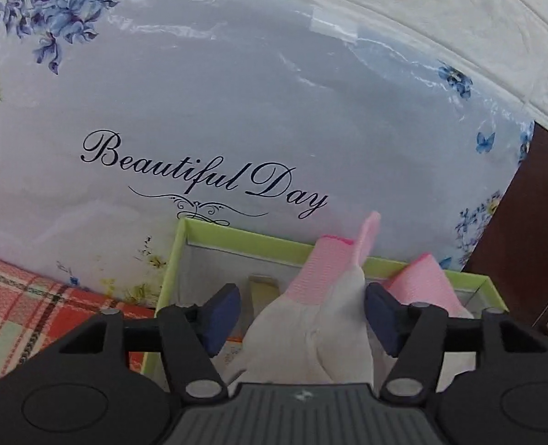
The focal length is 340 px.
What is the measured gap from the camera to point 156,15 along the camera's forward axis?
0.534 ft

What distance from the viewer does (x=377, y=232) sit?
252 mm

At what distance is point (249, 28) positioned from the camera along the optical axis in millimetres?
172

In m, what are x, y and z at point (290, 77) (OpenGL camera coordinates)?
(0.009, 0.086, -0.189)

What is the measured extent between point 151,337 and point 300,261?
0.169 metres

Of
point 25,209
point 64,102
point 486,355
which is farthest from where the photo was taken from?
point 25,209

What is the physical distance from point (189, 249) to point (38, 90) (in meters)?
0.158

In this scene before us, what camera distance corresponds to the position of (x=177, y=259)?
20.4 centimetres

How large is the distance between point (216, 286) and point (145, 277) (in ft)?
0.204

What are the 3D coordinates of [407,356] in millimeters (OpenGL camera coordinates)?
(31, -32, -71)

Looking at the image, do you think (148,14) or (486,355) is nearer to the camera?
(486,355)

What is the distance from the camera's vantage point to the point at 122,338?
0.265 ft

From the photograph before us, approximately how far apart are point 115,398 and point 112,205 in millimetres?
198

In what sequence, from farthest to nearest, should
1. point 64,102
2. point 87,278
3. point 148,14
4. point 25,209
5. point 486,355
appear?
point 87,278 → point 25,209 → point 64,102 → point 148,14 → point 486,355

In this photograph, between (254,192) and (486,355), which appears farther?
(254,192)

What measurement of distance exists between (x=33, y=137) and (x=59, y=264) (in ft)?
0.384

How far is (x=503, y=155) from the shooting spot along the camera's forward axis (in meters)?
0.222

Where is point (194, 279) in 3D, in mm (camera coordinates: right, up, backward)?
(-63, -45, -259)

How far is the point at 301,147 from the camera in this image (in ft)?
0.697

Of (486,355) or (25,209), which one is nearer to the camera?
(486,355)

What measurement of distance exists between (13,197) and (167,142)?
15.0 cm

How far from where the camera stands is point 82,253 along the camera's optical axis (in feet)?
0.826

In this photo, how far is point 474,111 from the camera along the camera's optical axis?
0.203 m
